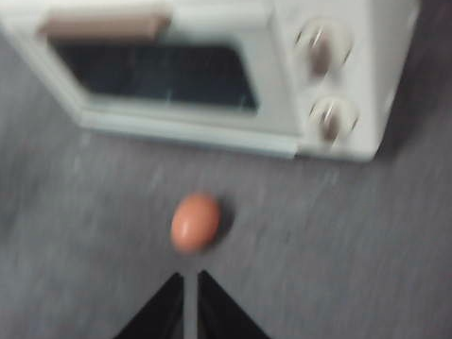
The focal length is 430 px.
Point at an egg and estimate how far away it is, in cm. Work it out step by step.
Location: (196, 223)
Edges: (188, 253), (203, 192)
Size in the image = √((203 − 188)² + (253 − 192)²) = 63 px
True size ≈ 6.0 cm
Distance = focal length × true size ÷ size in the image = 430 × 6.0 ÷ 63 = 41.0 cm
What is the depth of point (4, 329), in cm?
43.2
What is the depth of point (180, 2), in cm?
31.9
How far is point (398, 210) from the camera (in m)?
0.37
